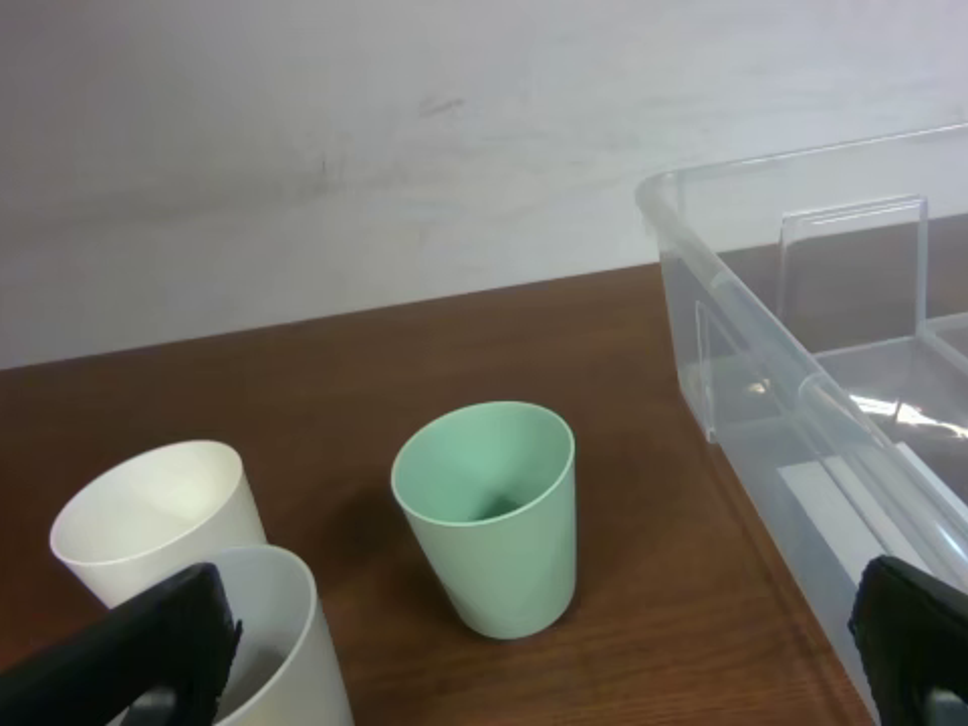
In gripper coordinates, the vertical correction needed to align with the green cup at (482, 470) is 11 centimeters down.
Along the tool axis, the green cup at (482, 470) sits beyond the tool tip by 19 centimeters.
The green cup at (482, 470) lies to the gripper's left.
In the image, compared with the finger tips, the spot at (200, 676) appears lower.
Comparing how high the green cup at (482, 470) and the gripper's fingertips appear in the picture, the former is higher.
